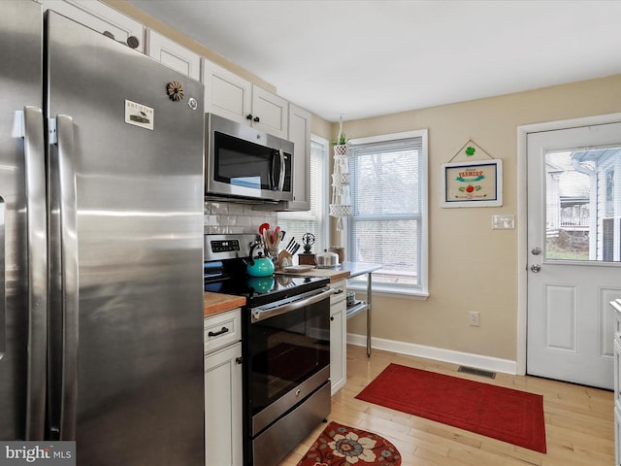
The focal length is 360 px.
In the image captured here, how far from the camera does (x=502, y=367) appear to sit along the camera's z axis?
10.2 feet

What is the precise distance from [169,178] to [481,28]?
201cm

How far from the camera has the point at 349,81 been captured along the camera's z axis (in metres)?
2.85

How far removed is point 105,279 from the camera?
982 mm

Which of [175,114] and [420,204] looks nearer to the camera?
[175,114]

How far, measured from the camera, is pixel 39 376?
82 cm

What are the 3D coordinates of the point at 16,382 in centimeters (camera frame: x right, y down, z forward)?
(-66, 34, 81)

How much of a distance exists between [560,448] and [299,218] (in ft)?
8.27

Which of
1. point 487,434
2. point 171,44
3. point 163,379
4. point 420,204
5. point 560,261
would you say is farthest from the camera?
point 420,204

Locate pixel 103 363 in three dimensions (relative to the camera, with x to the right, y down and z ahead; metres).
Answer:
(-0.57, 0.36, 0.99)

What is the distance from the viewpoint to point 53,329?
87 cm

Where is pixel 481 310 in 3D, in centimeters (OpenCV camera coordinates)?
(154, 69, 321)

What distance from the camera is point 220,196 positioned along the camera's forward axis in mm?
2234

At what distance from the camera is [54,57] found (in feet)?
2.87

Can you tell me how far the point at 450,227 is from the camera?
3.35m

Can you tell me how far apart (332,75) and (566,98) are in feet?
6.21

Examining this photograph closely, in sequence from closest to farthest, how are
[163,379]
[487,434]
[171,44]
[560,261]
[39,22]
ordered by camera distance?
[39,22]
[163,379]
[171,44]
[487,434]
[560,261]

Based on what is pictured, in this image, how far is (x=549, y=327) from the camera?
2967mm

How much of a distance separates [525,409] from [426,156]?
7.22ft

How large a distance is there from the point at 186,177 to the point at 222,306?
58 cm

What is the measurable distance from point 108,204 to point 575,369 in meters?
3.48

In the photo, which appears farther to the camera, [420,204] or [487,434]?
[420,204]

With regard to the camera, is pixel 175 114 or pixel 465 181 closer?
pixel 175 114
